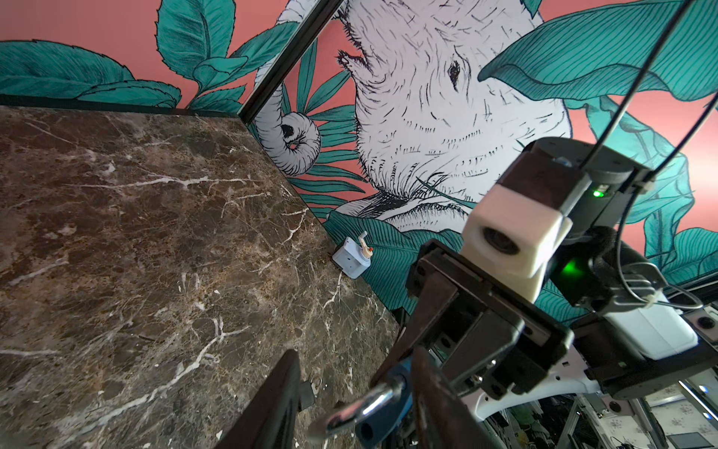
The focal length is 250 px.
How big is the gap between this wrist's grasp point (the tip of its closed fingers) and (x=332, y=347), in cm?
43.8

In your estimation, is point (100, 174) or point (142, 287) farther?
point (100, 174)

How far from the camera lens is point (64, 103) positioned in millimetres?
366

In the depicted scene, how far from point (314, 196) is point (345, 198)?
0.099m

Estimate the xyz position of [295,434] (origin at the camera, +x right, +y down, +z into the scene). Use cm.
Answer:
(-7.8, 28.5, 35.2)

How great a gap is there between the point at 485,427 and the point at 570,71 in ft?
2.857

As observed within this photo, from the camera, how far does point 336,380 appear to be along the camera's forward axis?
0.453m

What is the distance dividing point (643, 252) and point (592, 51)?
1.442 feet

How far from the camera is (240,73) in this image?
2.027 feet

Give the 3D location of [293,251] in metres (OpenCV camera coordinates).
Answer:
(-0.129, 0.072, 0.558)

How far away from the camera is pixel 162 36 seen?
1.386 ft

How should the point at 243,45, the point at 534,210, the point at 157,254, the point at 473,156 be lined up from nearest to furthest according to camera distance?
the point at 534,210 → the point at 157,254 → the point at 243,45 → the point at 473,156

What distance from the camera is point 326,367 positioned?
1.489 ft

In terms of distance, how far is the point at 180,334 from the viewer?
31.4cm

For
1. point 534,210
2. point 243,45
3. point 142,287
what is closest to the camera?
point 534,210

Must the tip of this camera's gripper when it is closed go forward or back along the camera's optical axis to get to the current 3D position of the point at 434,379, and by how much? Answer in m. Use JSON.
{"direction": "back", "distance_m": 0.020}

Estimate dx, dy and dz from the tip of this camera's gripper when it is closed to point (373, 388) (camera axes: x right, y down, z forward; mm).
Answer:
(11, 22, 20)

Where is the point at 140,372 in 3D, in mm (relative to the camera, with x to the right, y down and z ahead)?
(-224, 156, 268)

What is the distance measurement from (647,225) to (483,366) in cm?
72.8

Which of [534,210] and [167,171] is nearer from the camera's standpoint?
[534,210]

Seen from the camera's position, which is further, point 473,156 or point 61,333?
point 473,156

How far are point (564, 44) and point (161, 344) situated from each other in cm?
83.7

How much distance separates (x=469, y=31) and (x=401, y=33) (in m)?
0.151

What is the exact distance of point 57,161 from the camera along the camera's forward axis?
316mm

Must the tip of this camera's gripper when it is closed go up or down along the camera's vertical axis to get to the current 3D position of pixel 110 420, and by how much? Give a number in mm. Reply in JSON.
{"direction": "down", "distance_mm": 128}

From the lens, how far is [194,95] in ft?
1.866

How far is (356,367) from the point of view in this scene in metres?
0.510
